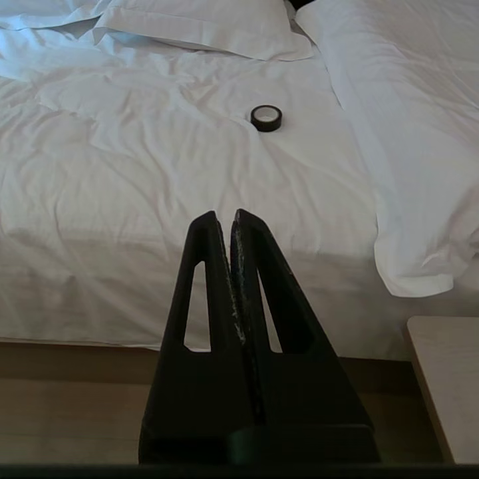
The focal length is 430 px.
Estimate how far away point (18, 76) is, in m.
0.892
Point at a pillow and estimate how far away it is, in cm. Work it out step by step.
Location: (242, 27)
Edge pixels: (94, 30), (291, 30)
Apparent size = 291 - 94 = 197 px
Actual size ≈ 48.1 cm
Depth = focal length × actual size / apparent size = 430 × 48.1 / 197 = 105.0 cm
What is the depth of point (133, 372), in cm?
101.8
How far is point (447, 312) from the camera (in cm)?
61.2
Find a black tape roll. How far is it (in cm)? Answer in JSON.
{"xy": [266, 115], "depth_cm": 77.3}
